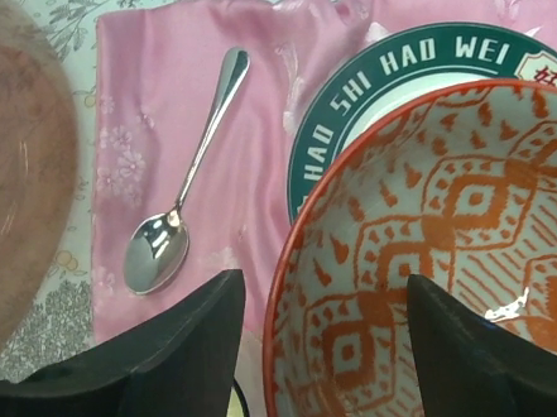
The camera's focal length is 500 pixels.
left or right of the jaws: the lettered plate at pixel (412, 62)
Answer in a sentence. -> To center on the lettered plate, the arm must translate right.
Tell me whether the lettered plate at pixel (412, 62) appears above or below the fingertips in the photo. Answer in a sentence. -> In the photo, the lettered plate at pixel (412, 62) is above the fingertips.
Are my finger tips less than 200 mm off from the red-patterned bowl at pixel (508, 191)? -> Yes.
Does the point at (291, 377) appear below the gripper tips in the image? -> Yes.
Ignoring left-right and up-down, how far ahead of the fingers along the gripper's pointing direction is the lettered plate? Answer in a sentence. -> The gripper's remaining advance to be level with the lettered plate is 190 mm.
